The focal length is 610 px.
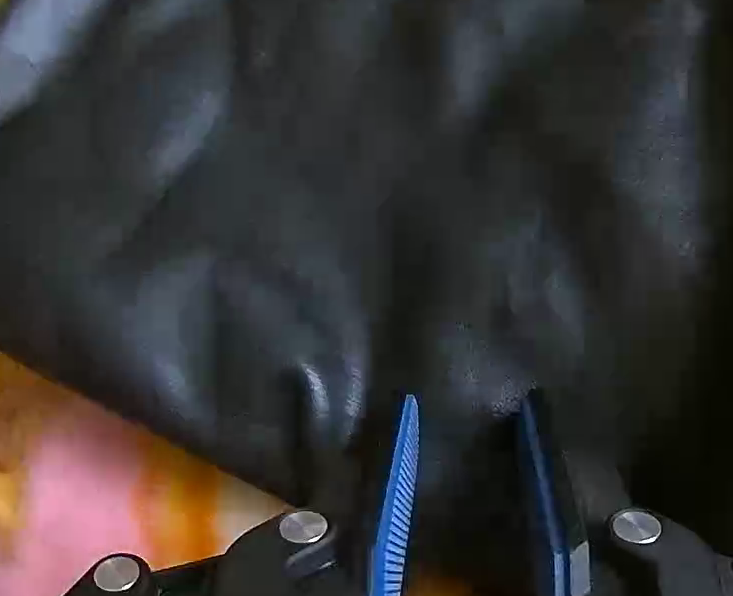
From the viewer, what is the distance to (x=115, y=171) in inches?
5.80

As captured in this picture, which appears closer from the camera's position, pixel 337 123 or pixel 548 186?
pixel 548 186

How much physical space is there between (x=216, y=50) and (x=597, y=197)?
113 mm

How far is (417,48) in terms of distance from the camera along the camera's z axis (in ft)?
0.50

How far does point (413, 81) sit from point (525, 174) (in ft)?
0.14

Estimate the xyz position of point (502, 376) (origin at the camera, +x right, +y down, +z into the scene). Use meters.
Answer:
(0.026, 0.016, 0.118)

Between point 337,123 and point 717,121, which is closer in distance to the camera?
point 717,121

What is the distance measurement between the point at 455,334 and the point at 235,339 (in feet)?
0.15

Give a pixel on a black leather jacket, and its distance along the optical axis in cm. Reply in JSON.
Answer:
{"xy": [573, 124], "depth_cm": 12.9}

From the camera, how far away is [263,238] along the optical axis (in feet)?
0.46

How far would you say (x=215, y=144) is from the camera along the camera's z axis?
0.494 feet

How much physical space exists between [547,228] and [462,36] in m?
0.06

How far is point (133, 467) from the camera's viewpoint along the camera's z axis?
0.18 m

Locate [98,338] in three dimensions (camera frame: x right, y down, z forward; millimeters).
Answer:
(-62, 10, 132)

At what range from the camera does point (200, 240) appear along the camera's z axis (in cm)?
13.9

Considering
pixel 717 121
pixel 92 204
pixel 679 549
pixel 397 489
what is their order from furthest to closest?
pixel 92 204
pixel 717 121
pixel 397 489
pixel 679 549

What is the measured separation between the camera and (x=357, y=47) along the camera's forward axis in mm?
156

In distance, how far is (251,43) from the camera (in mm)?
162
